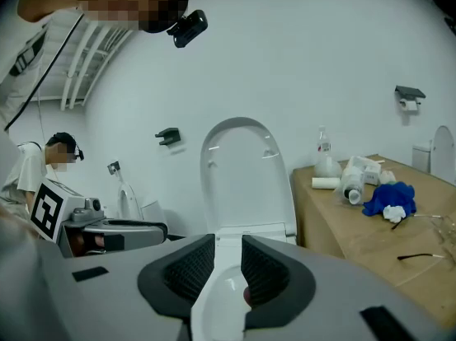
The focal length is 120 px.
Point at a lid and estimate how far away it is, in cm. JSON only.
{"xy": [245, 185], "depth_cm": 53.5}
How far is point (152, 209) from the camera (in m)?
0.889
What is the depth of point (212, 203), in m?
0.580
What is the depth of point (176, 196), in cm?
105.5
